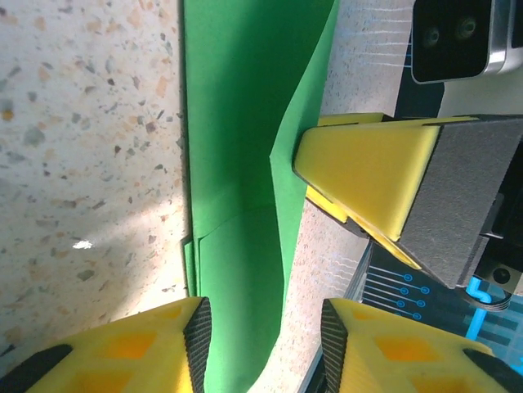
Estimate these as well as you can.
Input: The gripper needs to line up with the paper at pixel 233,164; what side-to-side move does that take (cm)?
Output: left: 1.2
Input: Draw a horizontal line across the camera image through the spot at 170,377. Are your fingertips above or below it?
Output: above
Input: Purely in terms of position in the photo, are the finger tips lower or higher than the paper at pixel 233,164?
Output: lower
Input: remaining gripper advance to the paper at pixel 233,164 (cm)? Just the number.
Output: 4.1
